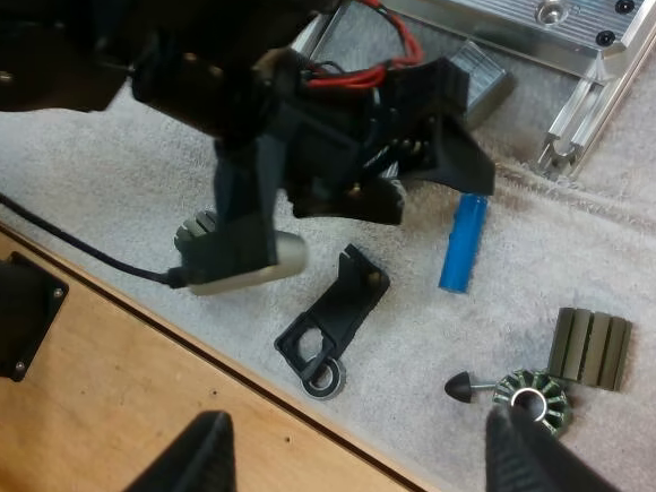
- Which of point (x=611, y=172) and point (x=267, y=78) is at the front, depth-wise?
- point (x=267, y=78)
- Is point (x=216, y=380) less than 91 cm from the camera?
- yep
- Is point (x=501, y=310) more than 83 cm from where the picture was taken?
- nope
